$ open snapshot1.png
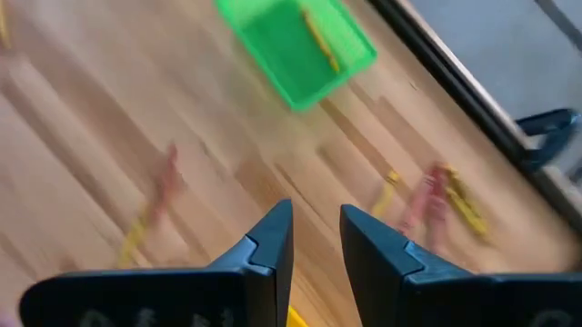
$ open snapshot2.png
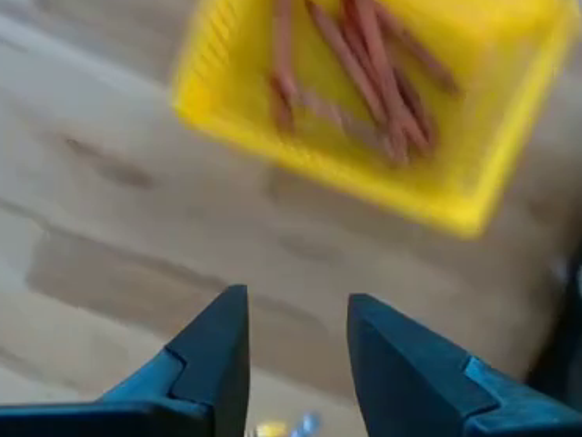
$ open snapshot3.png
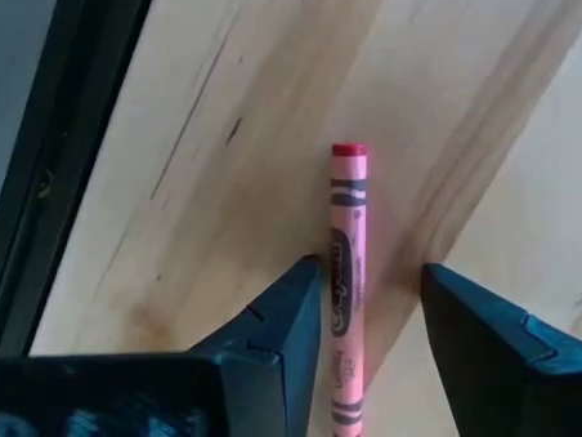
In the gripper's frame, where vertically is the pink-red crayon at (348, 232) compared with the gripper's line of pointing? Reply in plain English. In the wrist view, the vertical jog that puts the tool tip in line with the pink-red crayon at (348, 232) is 14 millimetres up.
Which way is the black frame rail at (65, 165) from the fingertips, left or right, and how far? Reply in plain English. Lining my fingers up with the black frame rail at (65, 165) takes a sideways move of 85 millimetres left.
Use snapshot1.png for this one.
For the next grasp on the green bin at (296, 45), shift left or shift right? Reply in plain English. With the gripper as reference, the green bin at (296, 45) sits to the left.
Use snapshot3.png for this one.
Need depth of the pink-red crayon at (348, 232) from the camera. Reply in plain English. The distance from the camera to the pink-red crayon at (348, 232) is 103 millimetres.
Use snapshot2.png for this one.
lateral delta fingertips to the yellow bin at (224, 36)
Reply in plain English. In the left-right direction, the yellow bin at (224, 36) is displaced from the claw by 29 millimetres left.
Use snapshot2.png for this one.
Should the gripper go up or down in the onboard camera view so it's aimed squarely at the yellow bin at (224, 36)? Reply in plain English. To aim directly at the yellow bin at (224, 36), the end effector must shift, in its own camera frame, up.
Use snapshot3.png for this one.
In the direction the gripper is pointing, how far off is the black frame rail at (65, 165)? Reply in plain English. The approach-axis offset between the TCP and the black frame rail at (65, 165) is 12 millimetres.
